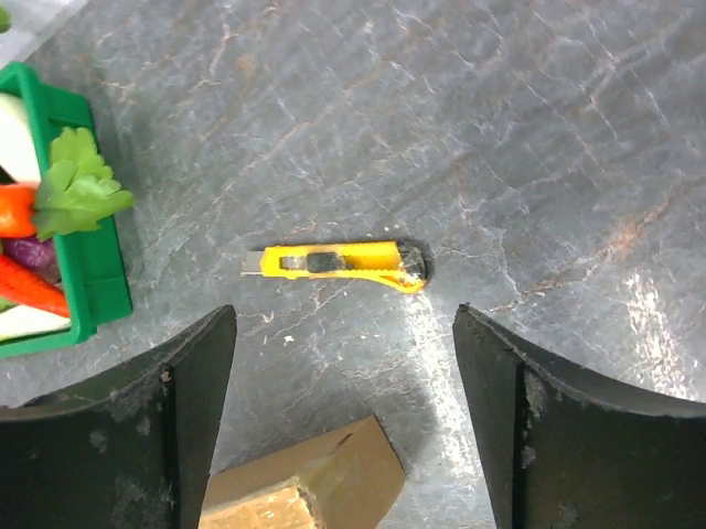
Operator: If the green vegetable tray near (x=89, y=258) were knocked straight sideways toward the farther of the photo's left and right edges, which edge would it head for, right or left? Answer in JSON.
Robot: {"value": "right"}
Operator: Does the green vegetable tray near (x=89, y=258) come before or after the image centre in a left-to-right scan? Answer in JSON.
Robot: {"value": "before"}
